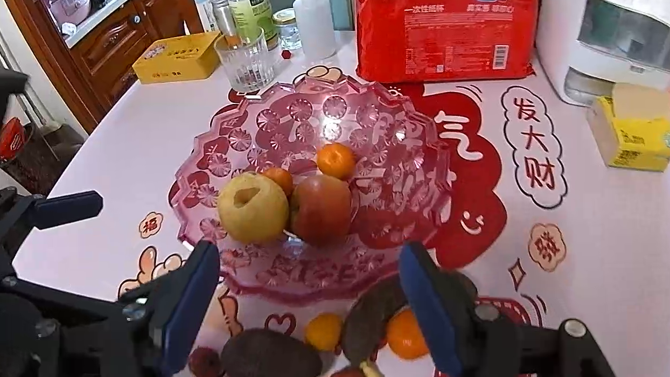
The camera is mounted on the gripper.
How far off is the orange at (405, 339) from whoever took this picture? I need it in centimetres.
Estimated at 22.8 cm.
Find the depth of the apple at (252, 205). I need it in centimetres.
Maybe 29.1 cm.
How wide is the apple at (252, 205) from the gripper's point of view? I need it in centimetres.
Best guess: 6.6 cm.
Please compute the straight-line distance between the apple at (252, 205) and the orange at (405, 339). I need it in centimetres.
That's roughly 17.6 cm.
